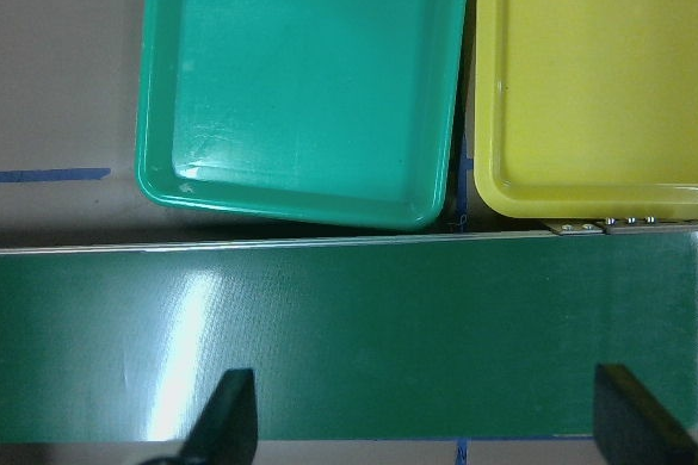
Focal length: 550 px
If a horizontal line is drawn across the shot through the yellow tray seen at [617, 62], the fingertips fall below it.
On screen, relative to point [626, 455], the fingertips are higher.
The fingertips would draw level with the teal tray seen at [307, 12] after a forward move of 0.317m.
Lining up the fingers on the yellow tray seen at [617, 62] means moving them 0.180m to the right and 0.119m up.
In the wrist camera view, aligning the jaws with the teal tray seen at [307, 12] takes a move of 0.072m to the left and 0.161m up.
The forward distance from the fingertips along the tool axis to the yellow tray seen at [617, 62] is 0.306m.
